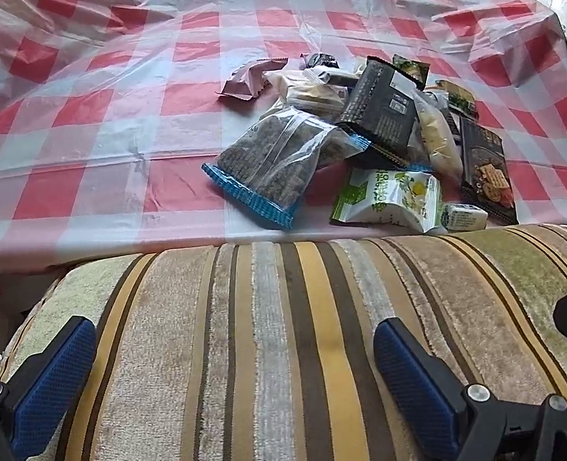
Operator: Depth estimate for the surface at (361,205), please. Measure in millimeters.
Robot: Around 221mm
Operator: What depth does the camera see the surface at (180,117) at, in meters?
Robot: Around 0.276m
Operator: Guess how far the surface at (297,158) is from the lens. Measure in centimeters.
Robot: Around 21.0cm
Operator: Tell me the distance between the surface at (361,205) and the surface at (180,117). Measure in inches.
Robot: Around 6.9in
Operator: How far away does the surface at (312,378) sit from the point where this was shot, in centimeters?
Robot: Around 10.8cm
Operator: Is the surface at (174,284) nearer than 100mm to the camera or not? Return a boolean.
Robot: False
